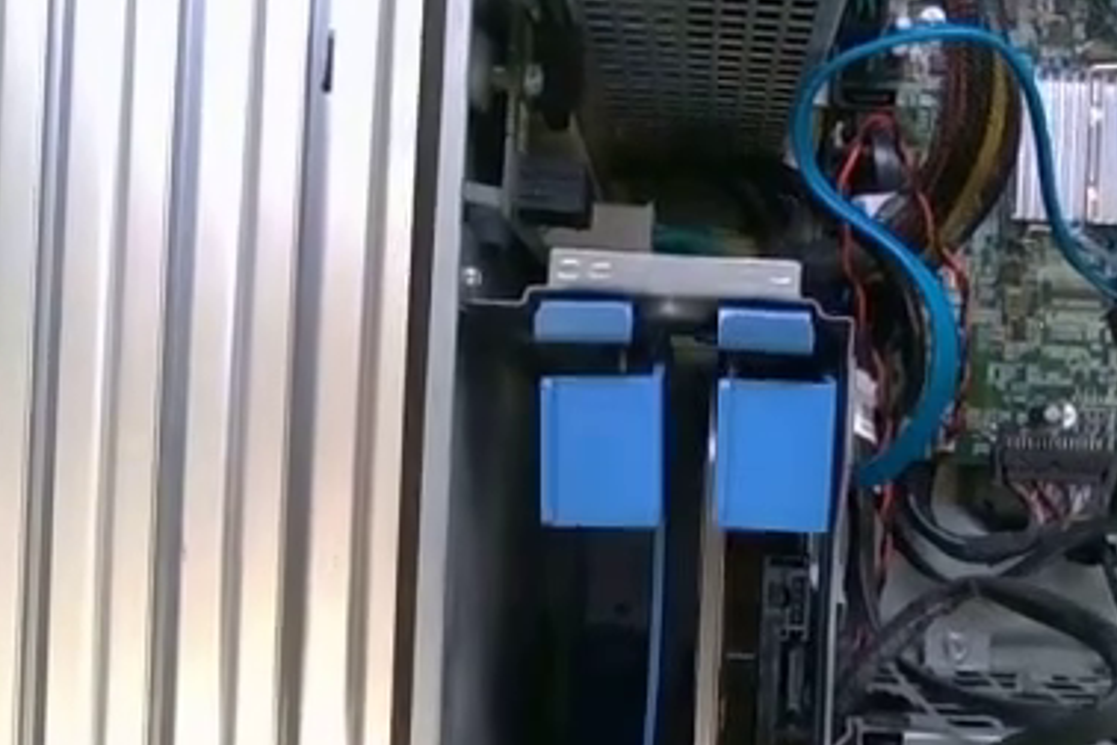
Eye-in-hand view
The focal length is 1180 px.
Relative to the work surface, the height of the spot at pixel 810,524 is 150 millimeters.
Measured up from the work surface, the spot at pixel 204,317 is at 0 millimeters.
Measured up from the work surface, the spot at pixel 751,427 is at 150 millimeters.
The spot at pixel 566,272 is 149 millimeters above the work surface.
